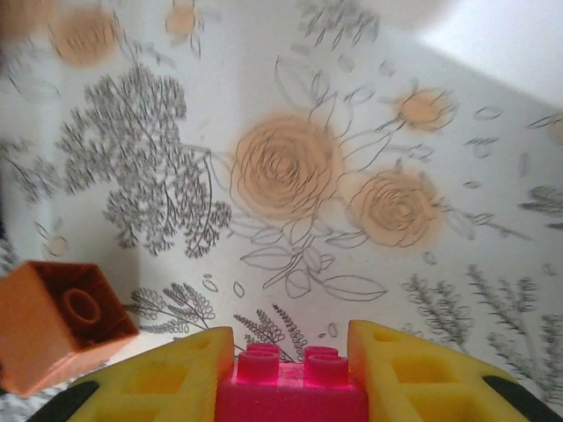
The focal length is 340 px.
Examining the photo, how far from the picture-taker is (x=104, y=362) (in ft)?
0.386

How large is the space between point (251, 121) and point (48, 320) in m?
0.090

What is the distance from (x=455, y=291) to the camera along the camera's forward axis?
11.2 centimetres

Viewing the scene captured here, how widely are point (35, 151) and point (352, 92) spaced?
0.422ft

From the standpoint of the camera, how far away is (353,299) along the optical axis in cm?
11.5

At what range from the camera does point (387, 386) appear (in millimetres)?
60

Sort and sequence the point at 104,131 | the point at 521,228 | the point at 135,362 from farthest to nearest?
the point at 104,131 → the point at 521,228 → the point at 135,362

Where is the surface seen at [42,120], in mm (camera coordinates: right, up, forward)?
(-100, 37, 140)

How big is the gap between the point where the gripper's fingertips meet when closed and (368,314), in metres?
0.033

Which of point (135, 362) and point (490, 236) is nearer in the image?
point (135, 362)

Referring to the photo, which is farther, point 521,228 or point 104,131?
point 104,131

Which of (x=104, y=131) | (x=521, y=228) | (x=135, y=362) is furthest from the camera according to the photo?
(x=104, y=131)

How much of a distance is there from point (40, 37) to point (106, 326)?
0.129m

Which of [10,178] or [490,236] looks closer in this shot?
[490,236]

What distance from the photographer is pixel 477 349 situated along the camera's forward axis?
10.8 centimetres

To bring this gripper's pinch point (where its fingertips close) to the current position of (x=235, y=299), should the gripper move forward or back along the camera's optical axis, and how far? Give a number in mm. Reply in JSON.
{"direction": "forward", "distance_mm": 25}

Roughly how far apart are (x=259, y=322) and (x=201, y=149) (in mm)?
67

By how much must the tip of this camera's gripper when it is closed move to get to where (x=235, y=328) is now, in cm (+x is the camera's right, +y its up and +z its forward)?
(-1.8, -0.5, 2.4)

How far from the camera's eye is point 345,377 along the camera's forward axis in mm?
68

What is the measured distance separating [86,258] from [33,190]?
0.122ft

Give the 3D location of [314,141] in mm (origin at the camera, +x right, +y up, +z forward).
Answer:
(11, 25, 127)

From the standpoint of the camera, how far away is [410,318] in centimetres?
11.2

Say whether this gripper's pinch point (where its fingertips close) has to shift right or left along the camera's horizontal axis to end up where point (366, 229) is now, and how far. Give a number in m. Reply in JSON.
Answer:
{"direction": "right", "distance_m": 0.027}

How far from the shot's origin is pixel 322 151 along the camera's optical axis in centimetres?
12.6

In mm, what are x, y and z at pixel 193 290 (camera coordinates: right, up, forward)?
(-32, -28, 121)

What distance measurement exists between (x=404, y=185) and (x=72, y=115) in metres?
0.134

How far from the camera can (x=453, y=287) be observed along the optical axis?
112 mm
